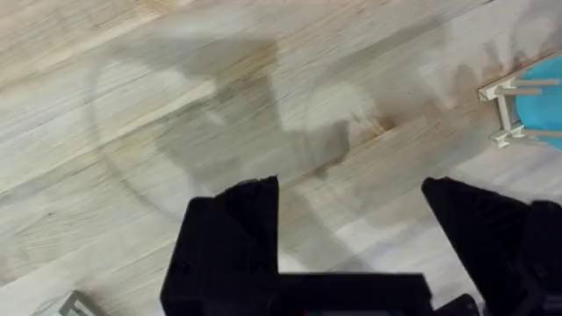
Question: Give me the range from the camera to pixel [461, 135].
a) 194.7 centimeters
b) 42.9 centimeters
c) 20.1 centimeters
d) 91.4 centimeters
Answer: b)

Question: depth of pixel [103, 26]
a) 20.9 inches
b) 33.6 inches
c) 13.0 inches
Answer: c)

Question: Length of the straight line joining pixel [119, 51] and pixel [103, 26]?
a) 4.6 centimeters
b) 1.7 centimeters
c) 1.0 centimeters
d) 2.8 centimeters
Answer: d)

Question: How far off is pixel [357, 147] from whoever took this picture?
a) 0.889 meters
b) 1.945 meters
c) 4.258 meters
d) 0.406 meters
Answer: d)

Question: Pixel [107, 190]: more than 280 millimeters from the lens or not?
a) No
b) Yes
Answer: b)

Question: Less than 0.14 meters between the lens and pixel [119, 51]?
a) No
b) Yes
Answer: a)

